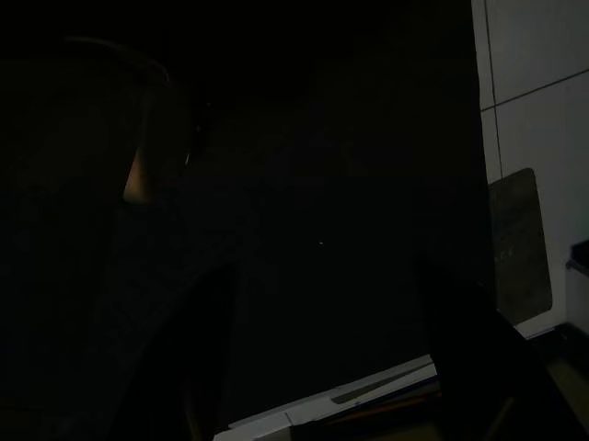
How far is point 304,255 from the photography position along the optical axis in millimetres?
396

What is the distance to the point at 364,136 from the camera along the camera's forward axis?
1.197 feet

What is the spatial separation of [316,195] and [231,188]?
0.276 ft

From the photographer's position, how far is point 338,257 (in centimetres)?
40.3

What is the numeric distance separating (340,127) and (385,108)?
4.7 centimetres

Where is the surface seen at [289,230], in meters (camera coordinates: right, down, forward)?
(-0.006, 0.016, 0.384)

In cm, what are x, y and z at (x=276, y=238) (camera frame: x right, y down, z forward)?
(-1.9, 2.4, 38.5)

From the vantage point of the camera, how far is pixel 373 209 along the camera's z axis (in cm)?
38.9

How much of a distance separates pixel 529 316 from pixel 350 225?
0.74m

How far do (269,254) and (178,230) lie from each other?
0.10 m

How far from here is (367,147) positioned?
36.8cm

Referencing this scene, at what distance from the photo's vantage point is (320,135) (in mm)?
359

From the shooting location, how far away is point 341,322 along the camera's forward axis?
437mm

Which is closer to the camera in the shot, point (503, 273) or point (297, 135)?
point (297, 135)

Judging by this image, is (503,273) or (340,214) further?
(503,273)

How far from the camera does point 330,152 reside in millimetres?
365

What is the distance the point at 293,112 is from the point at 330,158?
0.189 ft

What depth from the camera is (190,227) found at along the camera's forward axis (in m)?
0.37

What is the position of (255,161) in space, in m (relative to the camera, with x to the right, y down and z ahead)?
(-0.038, -0.052, 0.357)

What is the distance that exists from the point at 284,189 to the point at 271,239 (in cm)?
5.4
